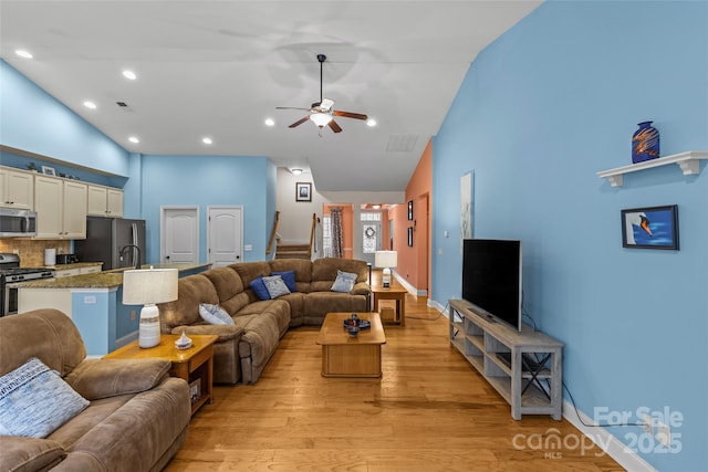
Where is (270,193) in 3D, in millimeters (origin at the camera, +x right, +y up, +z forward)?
(-1949, 981, 7637)

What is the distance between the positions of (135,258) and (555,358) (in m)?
6.95

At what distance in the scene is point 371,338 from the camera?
3258 millimetres

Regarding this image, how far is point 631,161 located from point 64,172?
7844 mm

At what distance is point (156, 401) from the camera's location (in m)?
1.84

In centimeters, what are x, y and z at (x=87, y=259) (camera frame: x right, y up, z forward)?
(-472, -41, 581)

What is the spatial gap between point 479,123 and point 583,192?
2.14 meters

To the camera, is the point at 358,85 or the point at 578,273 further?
the point at 358,85

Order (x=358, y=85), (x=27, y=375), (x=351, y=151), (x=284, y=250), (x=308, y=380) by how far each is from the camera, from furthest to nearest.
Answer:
(x=284, y=250), (x=351, y=151), (x=358, y=85), (x=308, y=380), (x=27, y=375)

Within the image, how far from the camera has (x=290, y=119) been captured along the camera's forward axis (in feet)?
18.9

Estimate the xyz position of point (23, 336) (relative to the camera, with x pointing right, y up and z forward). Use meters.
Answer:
(-1.74, -0.53, 1.72)

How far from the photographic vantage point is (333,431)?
236 cm

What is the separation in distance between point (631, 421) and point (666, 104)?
1.87m

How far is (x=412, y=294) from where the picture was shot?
764 cm

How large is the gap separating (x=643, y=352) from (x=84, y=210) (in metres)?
7.66

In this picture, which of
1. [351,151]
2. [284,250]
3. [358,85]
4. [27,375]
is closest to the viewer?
[27,375]

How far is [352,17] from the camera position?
3.39 m

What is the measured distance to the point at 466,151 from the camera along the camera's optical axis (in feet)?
15.4

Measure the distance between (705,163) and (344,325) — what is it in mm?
2975

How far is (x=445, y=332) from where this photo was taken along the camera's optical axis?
469 cm

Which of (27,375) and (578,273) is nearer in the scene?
(27,375)

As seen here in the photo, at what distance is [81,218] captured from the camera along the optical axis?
18.9 feet
